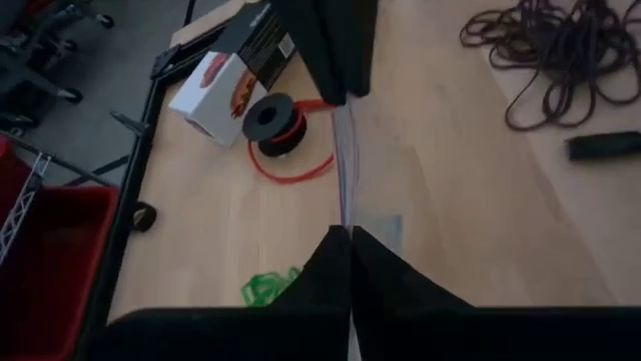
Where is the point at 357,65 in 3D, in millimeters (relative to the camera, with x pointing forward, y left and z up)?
(77, -8, 28)

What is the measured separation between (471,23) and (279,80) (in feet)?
0.787

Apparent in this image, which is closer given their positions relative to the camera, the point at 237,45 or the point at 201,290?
the point at 201,290

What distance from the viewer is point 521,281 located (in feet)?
0.713

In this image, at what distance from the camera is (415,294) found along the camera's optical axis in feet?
0.206

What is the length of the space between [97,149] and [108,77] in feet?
2.854

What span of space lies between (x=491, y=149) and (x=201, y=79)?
12.77 inches

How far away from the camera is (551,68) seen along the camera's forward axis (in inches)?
10.67

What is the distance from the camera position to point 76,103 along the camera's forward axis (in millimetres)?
2734

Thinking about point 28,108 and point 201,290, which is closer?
point 201,290

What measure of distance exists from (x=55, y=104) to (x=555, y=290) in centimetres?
385.1

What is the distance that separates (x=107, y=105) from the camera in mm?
2429

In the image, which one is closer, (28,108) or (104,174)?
(104,174)

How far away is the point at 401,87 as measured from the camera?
343 millimetres

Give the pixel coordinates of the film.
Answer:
[344, 171]

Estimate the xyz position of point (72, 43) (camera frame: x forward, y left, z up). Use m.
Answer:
(3.393, 2.643, 1.476)

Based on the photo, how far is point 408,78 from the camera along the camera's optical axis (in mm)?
344

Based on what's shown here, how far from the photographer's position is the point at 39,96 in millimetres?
3076
